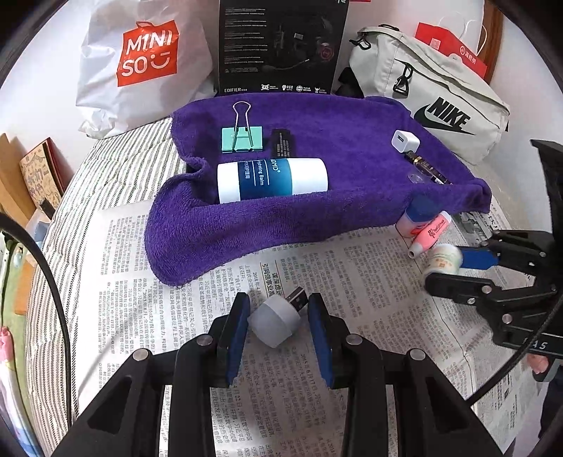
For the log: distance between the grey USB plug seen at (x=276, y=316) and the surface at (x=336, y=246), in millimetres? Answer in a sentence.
As the crow flies, the grey USB plug seen at (x=276, y=316) to the surface at (x=336, y=246) is 76 millimetres.
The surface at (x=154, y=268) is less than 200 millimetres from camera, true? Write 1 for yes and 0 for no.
1
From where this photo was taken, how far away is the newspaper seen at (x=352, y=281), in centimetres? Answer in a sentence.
The newspaper seen at (x=352, y=281) appears at a camera distance of 14.0 centimetres.
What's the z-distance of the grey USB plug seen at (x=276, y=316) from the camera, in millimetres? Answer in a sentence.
From where the picture was taken, the grey USB plug seen at (x=276, y=316) is about 103 millimetres away.
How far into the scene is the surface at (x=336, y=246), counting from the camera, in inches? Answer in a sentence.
The surface at (x=336, y=246) is at a depth of 6.1 inches.
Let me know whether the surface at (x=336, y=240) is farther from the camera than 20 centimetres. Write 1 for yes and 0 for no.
0
